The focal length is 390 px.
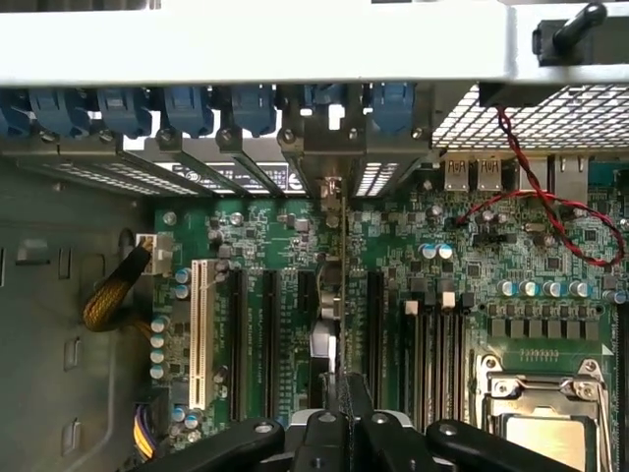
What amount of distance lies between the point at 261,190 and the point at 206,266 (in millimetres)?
55

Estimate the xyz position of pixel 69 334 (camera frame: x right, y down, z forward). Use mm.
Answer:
(-112, 43, 176)

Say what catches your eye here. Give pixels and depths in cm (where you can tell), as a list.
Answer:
- gpu (332, 294): 16.7 cm
- green motherboard (472, 265): 22.6 cm
- red-black wire (549, 215)

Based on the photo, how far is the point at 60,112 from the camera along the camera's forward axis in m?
0.115

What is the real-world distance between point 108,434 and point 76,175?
139 millimetres

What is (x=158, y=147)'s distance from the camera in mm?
129

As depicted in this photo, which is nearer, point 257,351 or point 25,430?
point 25,430

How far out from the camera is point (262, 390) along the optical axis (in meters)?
0.231

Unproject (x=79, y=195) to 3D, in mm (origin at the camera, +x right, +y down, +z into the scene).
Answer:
(-111, -21, 181)

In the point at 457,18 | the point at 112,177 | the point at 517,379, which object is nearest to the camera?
the point at 457,18

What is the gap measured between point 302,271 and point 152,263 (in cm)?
8.4

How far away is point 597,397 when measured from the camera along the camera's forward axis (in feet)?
0.709

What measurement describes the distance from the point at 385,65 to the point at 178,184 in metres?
0.142

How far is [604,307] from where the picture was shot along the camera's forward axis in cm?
22.1

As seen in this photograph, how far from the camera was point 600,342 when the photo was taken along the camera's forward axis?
0.723 ft

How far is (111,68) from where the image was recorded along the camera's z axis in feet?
0.276

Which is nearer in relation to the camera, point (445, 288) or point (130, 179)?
point (130, 179)

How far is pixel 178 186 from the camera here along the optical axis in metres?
0.202
